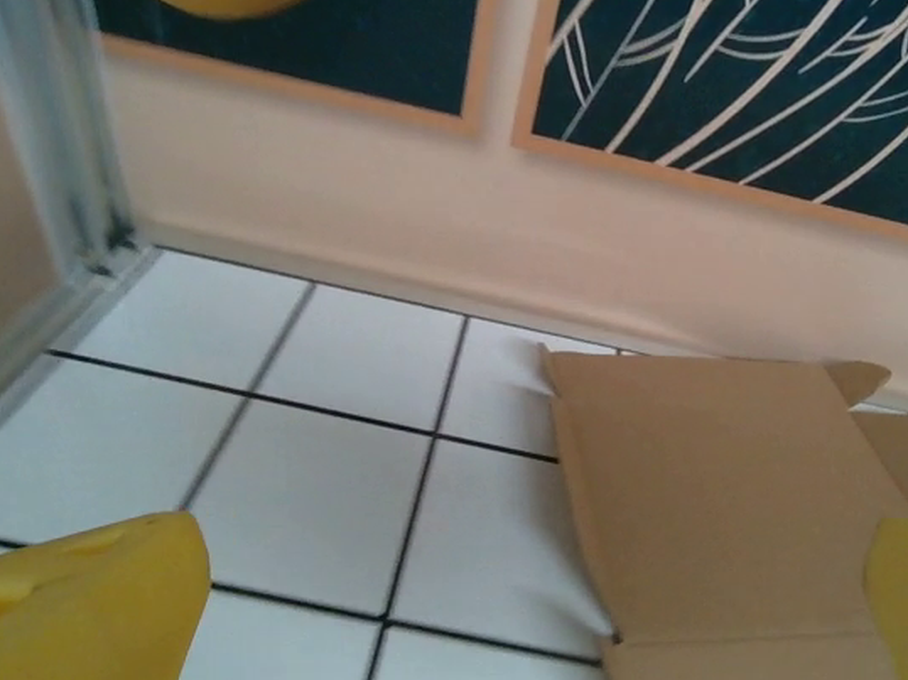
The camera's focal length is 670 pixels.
Seen from the wrist camera, the cardboard located at (729, 488) is offset from the fingertips by 108 millimetres right.
The gripper's remaining advance to be level with the cardboard located at (729, 488) is 212 millimetres.
